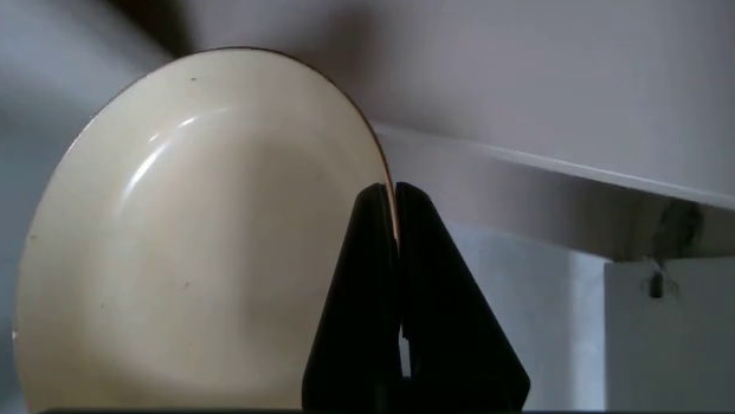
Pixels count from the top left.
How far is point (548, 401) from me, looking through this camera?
approx. 22.5 in
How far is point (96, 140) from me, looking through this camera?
approx. 5.8 in
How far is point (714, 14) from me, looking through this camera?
approx. 8.8 in
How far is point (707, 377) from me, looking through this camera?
approx. 11.4 in
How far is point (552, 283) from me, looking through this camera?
approx. 23.1 in
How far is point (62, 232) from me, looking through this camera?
approx. 5.7 in
